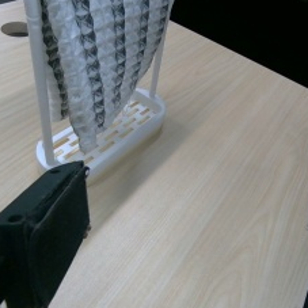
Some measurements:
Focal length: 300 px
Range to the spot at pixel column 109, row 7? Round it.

It's about 0.20 m away.

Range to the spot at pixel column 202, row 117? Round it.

It's about 0.40 m away.

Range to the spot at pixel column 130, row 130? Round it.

It's about 0.35 m away.

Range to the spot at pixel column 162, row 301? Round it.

It's about 0.24 m away.

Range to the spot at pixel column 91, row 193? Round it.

It's about 0.30 m away.

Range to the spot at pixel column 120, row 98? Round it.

It's about 0.26 m away.

